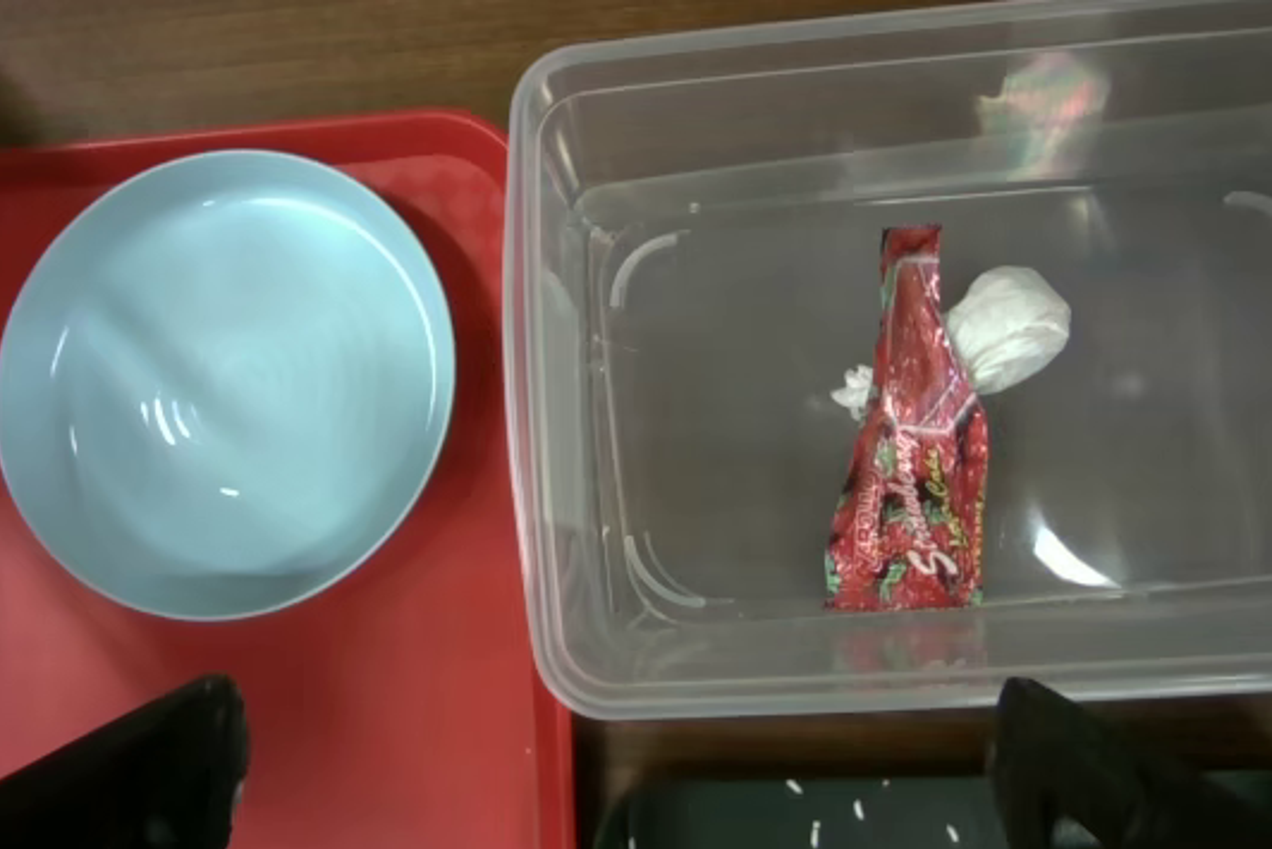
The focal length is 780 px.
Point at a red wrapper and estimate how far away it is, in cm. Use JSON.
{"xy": [902, 551], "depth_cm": 27.1}
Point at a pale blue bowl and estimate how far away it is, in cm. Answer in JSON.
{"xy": [223, 393], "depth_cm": 31.5}
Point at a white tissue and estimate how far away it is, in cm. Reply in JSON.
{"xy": [1010, 319], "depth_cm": 26.8}
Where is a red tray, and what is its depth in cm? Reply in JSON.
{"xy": [402, 713], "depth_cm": 29.4}
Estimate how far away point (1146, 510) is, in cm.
28.9
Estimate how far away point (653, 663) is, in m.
0.230
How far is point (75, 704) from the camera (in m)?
0.301
